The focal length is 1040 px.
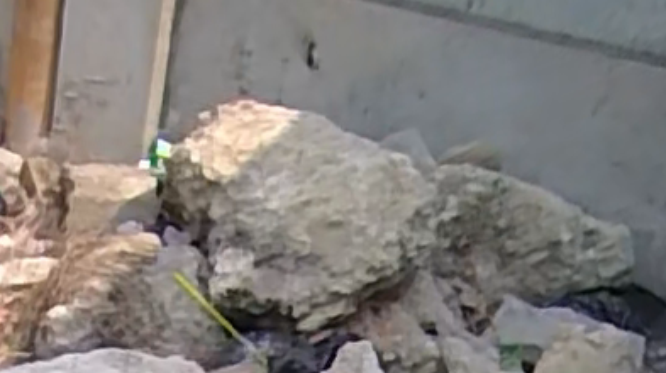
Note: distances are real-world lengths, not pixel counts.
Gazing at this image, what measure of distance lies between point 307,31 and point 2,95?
0.57m

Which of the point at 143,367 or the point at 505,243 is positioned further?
the point at 505,243

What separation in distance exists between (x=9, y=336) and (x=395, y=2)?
0.74m

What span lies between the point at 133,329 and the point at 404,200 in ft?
1.24

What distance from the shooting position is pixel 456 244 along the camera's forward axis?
158.5 centimetres

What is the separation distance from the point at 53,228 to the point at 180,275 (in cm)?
32.4

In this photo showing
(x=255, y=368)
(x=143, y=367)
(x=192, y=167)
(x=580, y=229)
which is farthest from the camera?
(x=580, y=229)

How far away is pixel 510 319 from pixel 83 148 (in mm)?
808

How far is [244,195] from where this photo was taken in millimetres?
1321

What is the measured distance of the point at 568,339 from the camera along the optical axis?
1.38m

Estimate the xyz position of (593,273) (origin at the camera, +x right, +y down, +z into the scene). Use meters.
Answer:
(0.398, 0.133, 1.596)

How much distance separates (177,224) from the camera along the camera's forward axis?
143.3 cm

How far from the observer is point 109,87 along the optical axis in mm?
1616

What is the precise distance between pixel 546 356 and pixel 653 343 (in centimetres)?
23.6

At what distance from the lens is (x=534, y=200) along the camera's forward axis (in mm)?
1574

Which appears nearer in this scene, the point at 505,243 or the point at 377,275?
the point at 377,275

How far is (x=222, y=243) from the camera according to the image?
1.29 meters

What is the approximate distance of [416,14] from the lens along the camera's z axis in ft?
5.19

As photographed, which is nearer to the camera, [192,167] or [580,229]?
[192,167]

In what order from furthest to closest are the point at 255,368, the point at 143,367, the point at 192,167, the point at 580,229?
the point at 580,229 > the point at 192,167 > the point at 255,368 > the point at 143,367

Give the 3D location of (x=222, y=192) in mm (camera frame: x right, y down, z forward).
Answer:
(-144, 8, 1348)

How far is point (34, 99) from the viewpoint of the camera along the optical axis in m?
1.73

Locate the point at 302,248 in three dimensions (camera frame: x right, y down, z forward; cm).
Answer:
(-3.7, 7.6, 126.6)
